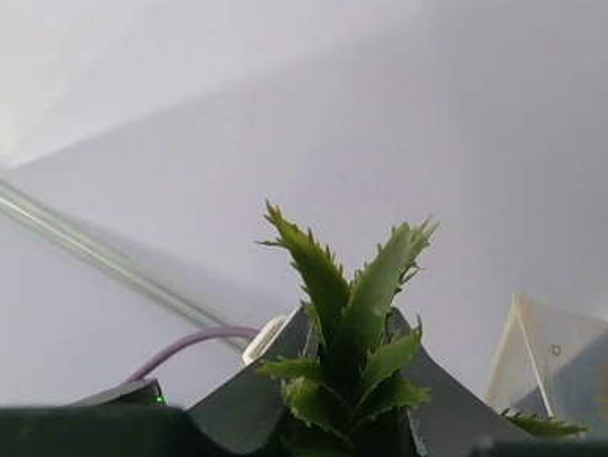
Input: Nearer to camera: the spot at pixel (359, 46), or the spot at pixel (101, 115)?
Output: spot at pixel (359, 46)
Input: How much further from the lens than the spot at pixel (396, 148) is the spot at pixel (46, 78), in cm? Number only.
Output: 16.1
